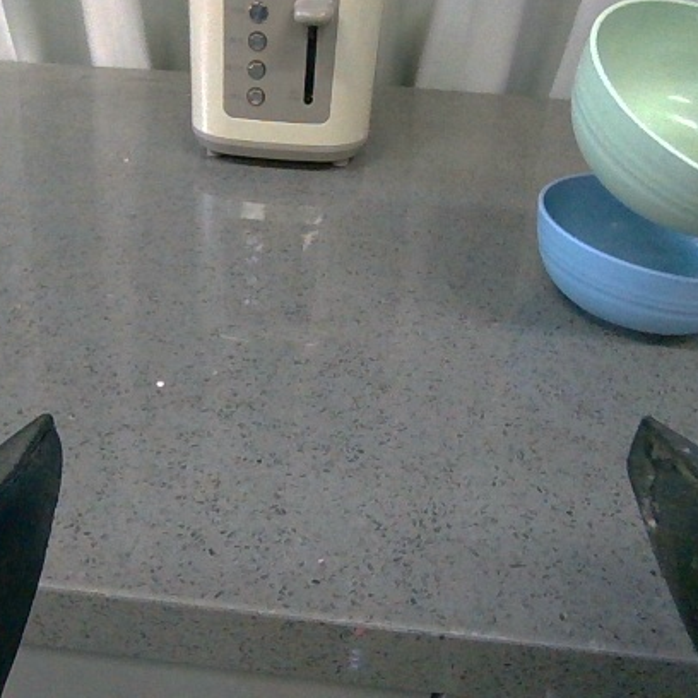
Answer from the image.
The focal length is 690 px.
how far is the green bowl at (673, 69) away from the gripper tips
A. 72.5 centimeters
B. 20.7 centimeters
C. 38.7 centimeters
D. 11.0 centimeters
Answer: C
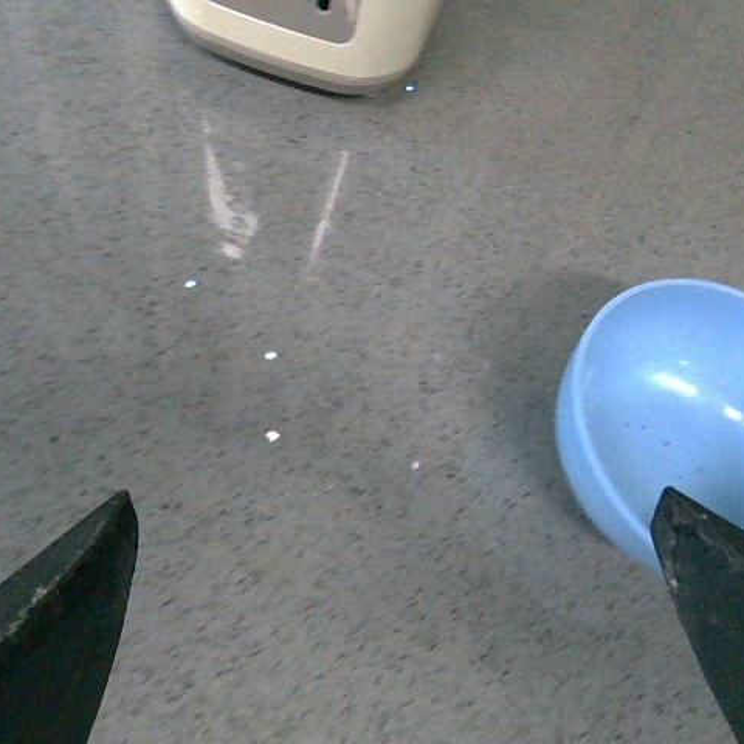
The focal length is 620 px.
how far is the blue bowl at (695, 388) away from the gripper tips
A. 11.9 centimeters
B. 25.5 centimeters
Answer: B
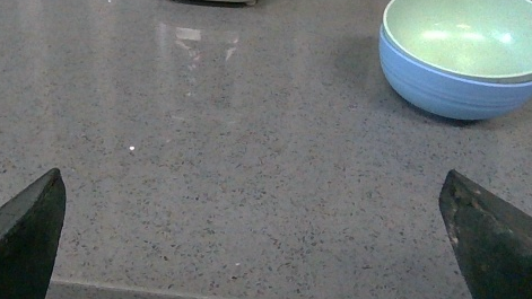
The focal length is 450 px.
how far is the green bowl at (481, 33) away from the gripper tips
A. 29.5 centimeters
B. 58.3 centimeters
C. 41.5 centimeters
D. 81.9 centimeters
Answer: C
